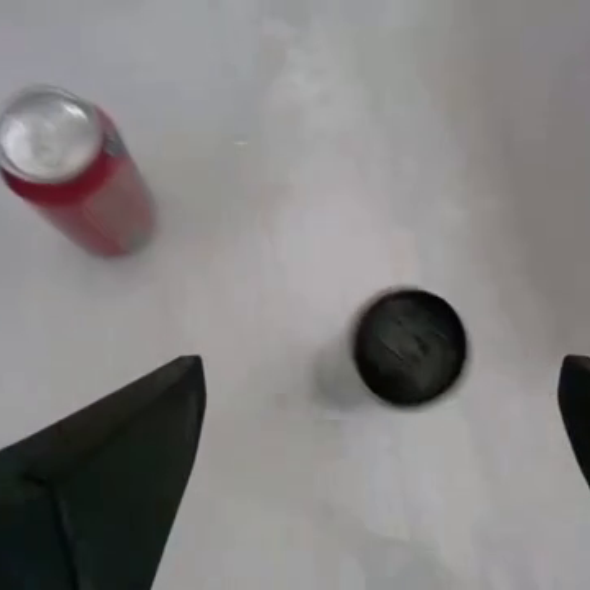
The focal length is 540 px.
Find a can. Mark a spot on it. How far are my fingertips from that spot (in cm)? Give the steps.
Where the fingertips would meet: at (389, 385), depth ≈ 10.9 cm
Can: at (68, 169), depth ≈ 27.5 cm
Ahead = object depth - fingertip depth = 27.5 - 10.9 = 16.6 cm
Right of the fingertips ≈ -15.0 cm
Down from the fingertips ≈ -8.3 cm
Straight-line distance = √(ahead² + right² + down²) = √(16.6² + (-15.0)² + (-8.3)²) = 23.9 cm
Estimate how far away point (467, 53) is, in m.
0.459
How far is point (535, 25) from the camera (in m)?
0.472
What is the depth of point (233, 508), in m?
0.365
